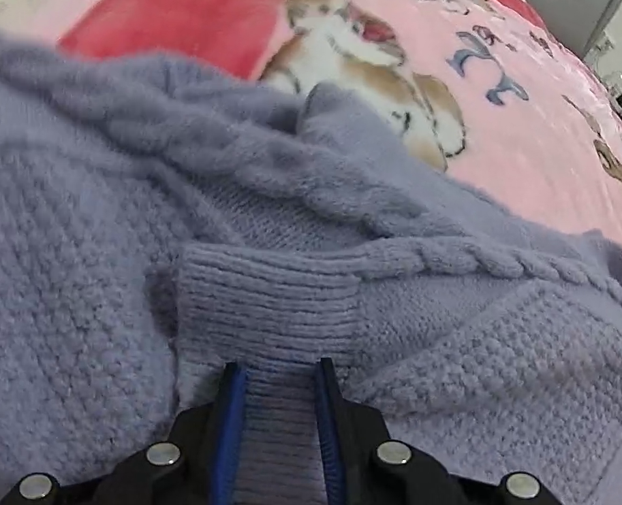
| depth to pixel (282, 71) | 25.4 cm |
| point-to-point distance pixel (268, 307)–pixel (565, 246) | 18.6 cm |
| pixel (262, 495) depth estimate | 9.5 cm |
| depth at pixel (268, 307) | 11.3 cm |
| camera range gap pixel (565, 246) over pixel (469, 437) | 9.5 cm |
